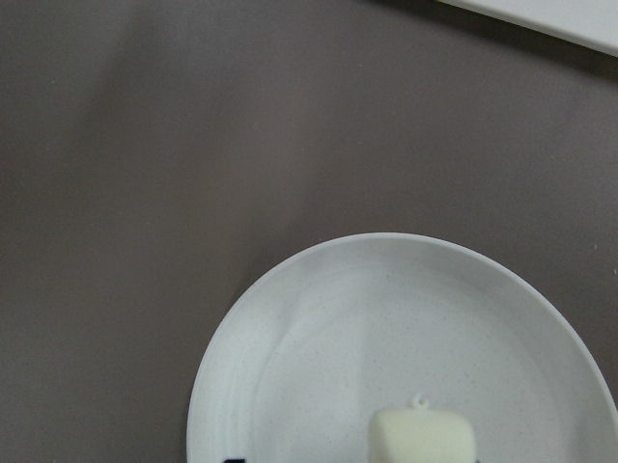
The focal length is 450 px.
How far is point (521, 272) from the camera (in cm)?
22.8
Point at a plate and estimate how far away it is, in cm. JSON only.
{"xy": [372, 320], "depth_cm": 23.7}
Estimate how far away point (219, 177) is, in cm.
28.7
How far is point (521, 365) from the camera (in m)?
0.211
